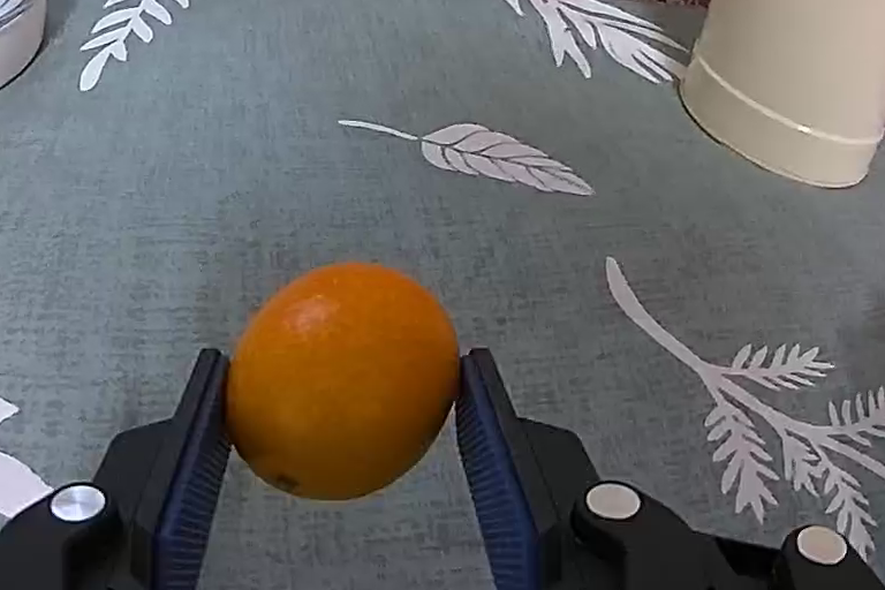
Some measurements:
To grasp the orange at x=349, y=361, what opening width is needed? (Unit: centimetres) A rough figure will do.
The breadth of the orange at x=349, y=361 is about 4 cm.
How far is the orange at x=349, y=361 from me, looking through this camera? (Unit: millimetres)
In camera coordinates, the orange at x=349, y=361 has a depth of 105 mm.
